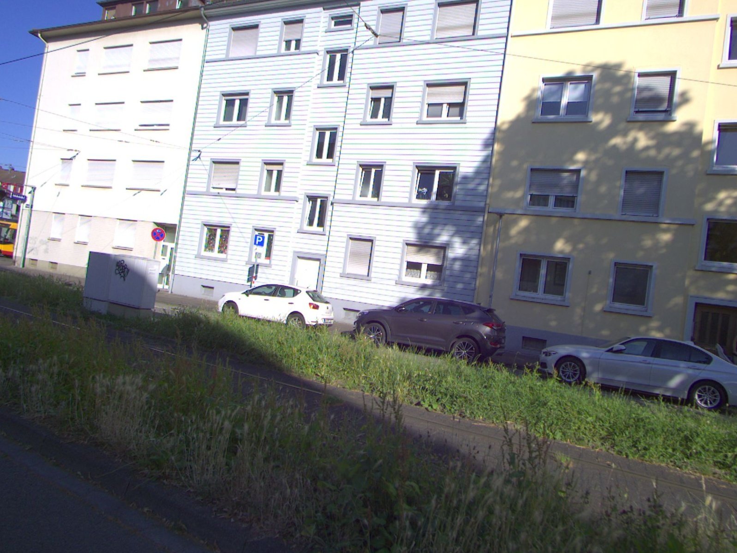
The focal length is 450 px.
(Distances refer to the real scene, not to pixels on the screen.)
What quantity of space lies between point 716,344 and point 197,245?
816 inches

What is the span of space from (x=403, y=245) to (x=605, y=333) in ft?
25.1

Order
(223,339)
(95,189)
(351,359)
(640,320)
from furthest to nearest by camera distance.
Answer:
1. (95,189)
2. (640,320)
3. (223,339)
4. (351,359)

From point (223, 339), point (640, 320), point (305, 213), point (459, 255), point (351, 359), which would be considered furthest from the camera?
point (305, 213)

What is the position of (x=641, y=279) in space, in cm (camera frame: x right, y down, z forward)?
(880, 10, 1432)

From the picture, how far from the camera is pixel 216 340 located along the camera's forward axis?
869 cm

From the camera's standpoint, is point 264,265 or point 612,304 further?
point 264,265

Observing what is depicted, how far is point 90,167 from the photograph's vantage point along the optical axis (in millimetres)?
25658

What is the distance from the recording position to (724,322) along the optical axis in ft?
44.0

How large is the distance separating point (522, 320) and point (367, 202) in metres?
7.42

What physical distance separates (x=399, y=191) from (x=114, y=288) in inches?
416

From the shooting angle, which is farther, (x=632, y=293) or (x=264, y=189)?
(x=264, y=189)

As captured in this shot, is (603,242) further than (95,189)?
No

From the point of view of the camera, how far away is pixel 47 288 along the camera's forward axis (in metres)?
12.2

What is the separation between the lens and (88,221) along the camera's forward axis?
83.0 ft

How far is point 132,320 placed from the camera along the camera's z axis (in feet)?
33.4

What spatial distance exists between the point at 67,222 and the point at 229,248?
11.6 m

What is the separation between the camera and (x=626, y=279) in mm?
14495

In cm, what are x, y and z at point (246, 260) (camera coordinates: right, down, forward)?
(-544, -69, 2058)

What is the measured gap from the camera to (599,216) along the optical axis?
1475 cm

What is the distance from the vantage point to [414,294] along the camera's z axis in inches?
676

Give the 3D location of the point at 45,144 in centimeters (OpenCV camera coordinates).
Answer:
(-1865, -731, 2728)

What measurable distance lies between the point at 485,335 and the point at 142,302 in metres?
8.31
